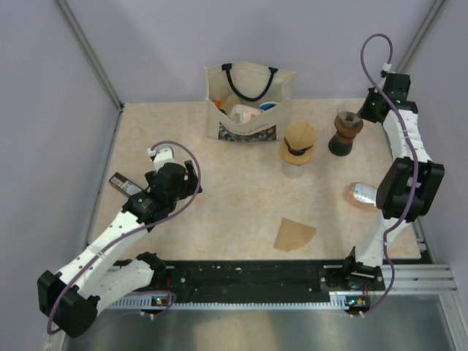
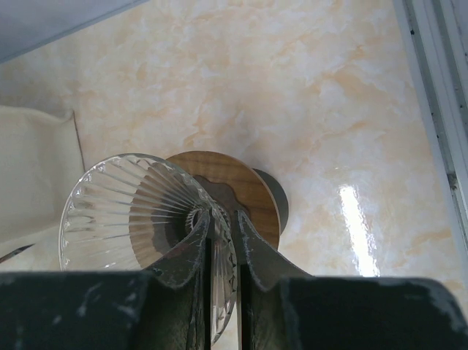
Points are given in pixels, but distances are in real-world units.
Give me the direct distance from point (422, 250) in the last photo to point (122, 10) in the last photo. Straight line: 16.8 in.
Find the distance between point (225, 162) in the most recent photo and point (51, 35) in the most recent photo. About 13.6 in apart.
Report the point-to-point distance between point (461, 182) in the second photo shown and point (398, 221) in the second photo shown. Straight line: 2.7 in.
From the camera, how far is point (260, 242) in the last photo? 3.9 in.
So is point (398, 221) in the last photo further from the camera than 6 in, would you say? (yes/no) yes
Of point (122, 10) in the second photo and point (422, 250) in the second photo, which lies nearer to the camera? Point (422, 250) in the second photo is in front.
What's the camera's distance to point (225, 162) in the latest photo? The depth is 7.0 in.
